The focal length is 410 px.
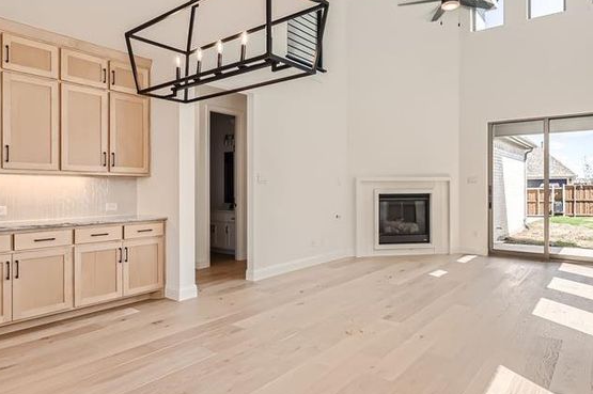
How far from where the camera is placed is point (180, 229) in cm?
437

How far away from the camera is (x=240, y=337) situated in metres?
3.28

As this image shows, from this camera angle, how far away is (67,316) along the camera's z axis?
3892 mm

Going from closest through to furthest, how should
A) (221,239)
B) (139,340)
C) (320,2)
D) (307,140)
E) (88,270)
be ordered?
(320,2) < (139,340) < (88,270) < (307,140) < (221,239)

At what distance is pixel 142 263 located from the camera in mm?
4309

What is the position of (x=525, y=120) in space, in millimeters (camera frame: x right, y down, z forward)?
(3762, -1264, 6491)

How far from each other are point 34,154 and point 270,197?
2693 millimetres

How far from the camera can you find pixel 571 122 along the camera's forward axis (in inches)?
243

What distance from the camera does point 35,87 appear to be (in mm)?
3785

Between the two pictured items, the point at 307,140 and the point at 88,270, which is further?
the point at 307,140

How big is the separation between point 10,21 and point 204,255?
3.72 m

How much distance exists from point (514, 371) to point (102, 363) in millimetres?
2747

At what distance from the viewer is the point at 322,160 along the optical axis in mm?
6443

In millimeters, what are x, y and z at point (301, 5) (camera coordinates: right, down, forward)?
(60, -1780, 3764)

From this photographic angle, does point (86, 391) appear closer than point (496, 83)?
Yes

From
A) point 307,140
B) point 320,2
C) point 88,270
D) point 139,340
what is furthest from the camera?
point 307,140

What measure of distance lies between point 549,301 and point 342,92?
4432 mm

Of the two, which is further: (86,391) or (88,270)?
(88,270)

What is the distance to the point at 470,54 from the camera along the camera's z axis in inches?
275

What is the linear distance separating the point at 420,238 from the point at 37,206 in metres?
5.65

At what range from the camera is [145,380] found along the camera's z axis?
2596 millimetres

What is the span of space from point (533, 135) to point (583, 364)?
15.8 feet

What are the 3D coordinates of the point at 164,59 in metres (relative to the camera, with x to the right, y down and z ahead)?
(-1.41, -1.48, 4.43)
